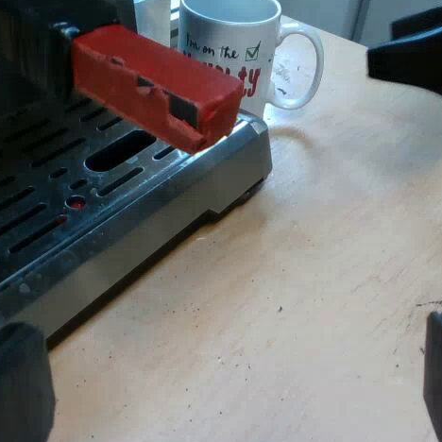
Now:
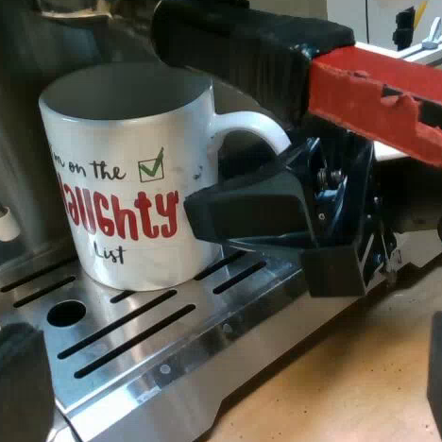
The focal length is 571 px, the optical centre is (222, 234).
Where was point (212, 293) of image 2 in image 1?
[8, 252]
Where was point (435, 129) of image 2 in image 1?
[182, 122]
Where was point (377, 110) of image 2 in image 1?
[134, 97]
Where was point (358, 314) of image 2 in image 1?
[163, 260]
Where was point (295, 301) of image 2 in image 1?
[96, 255]
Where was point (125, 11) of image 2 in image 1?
out of view
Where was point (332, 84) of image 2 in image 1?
[93, 67]
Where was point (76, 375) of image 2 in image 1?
out of view
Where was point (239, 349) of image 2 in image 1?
[39, 308]
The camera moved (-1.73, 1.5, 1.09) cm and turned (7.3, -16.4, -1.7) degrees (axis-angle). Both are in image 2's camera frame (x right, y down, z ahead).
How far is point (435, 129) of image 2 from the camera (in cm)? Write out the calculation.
In image 1: (182, 122)
Lens distortion: small
Without the rotation = (182, 122) rotated by (-7.3, 16.4, 1.7) degrees = (349, 196)
Shift in x = 349 - 435 = -86 px
Pixels from centre = 349 - 222 = 127 px
Depth = (focal length · move right - pixels from centre · move ahead) / shift = (571 · (-1.73) - 127 · 1.09) / (-86) = (-987.83 - 138.43) / (-86) = -1126.26 / (-86) = 13.1 cm
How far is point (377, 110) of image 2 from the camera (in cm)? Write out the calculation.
In image 1: (134, 97)
Lens distortion: small
Without the rotation = (134, 97) rotated by (-7.3, 16.4, 1.7) degrees = (302, 173)
Shift in x = 302 - 377 = -75 px
Pixels from centre = 302 - 222 = 80 px
Depth = (focal length · move right - pixels from centre · move ahead) / shift = (571 · (-1.73) - 80 · 1.09) / (-75) = (-987.83 - 87.2) / (-75) = -1075.03 / (-75) = 14.3 cm
